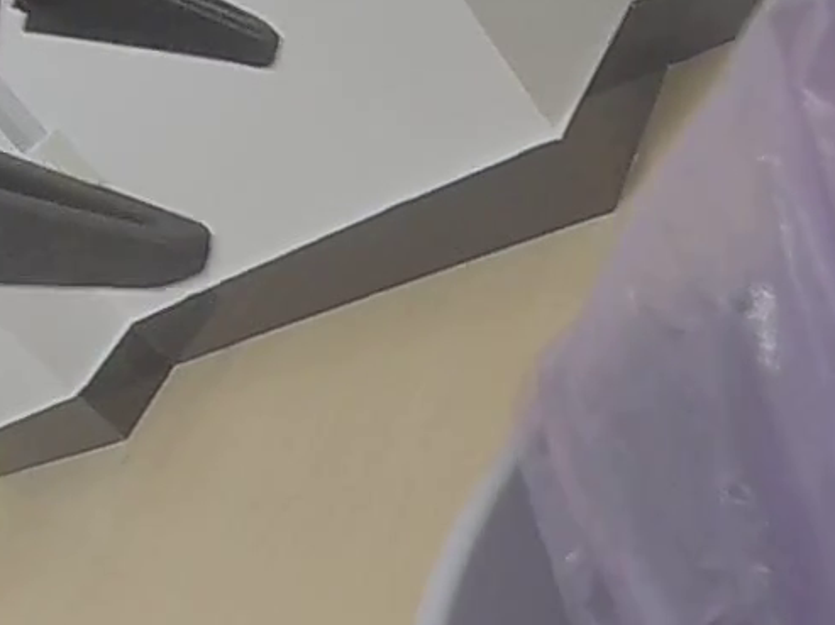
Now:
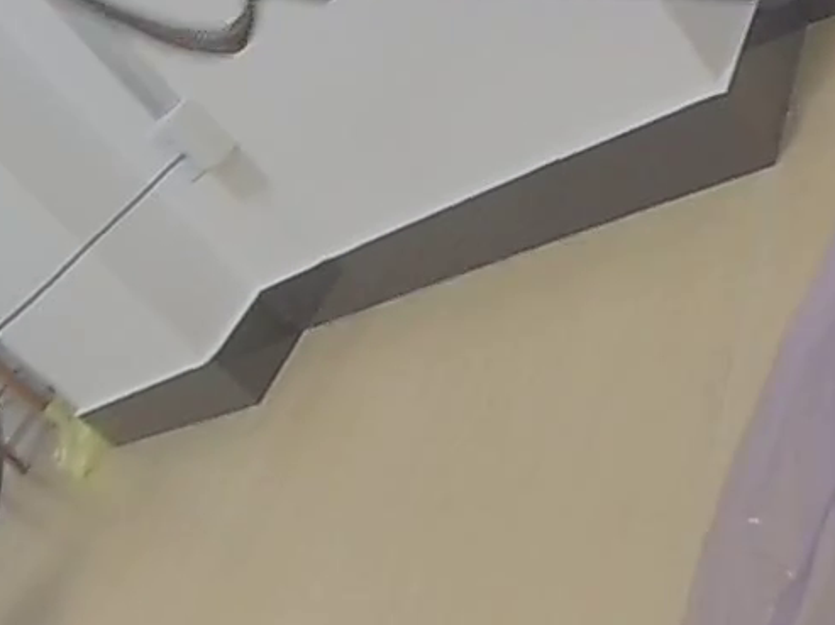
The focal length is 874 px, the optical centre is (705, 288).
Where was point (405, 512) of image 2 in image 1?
[245, 556]
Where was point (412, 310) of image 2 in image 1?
[274, 347]
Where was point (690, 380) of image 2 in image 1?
[513, 430]
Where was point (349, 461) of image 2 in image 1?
[201, 501]
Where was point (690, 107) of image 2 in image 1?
[529, 151]
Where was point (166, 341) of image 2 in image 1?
[35, 374]
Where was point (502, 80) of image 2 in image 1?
[346, 121]
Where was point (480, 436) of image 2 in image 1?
[318, 480]
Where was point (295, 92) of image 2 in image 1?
[151, 128]
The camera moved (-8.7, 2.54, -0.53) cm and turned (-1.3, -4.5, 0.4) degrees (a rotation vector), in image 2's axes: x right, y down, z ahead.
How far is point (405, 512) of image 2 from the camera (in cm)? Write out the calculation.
Same point in image 1: (245, 556)
Lens distortion: too large to triangulate
Depth by eye ≈ 78.6 cm
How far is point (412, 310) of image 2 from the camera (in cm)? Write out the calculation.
Same point in image 1: (274, 347)
Lens distortion: too large to triangulate
Depth by eye ≈ 108.6 cm
